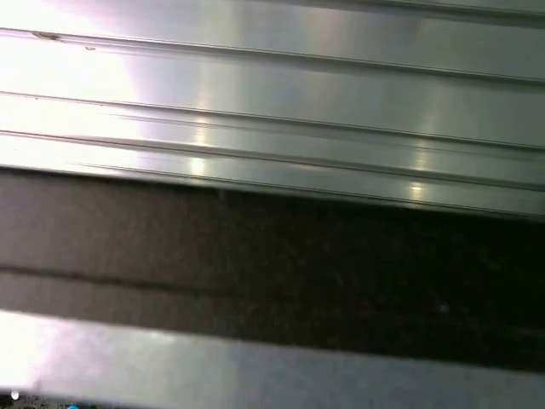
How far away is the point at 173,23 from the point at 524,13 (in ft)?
0.637

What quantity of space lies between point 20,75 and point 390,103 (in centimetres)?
22.4

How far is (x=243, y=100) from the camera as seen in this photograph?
20.2 centimetres

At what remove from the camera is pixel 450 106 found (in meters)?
0.200

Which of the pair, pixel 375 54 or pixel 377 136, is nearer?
pixel 375 54

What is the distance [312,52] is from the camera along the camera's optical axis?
19.2 cm

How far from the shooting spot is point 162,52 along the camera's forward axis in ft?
0.641

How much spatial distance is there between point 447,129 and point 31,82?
25.5 centimetres

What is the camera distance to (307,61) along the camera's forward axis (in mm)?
194

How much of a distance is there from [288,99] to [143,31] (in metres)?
0.091

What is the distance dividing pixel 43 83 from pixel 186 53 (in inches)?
3.54

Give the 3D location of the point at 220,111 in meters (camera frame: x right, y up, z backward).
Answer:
(-0.031, 0.059, -0.204)

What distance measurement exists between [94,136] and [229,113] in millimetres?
91

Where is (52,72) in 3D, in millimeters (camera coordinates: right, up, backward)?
(-133, 82, -201)

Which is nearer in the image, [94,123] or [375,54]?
[375,54]

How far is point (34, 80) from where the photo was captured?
202 mm

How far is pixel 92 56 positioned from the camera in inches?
7.78

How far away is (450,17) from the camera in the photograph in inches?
7.28

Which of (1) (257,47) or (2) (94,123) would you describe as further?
(2) (94,123)

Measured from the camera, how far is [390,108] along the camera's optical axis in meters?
0.201

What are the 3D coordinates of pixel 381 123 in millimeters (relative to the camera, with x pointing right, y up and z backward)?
(66, 52, -203)
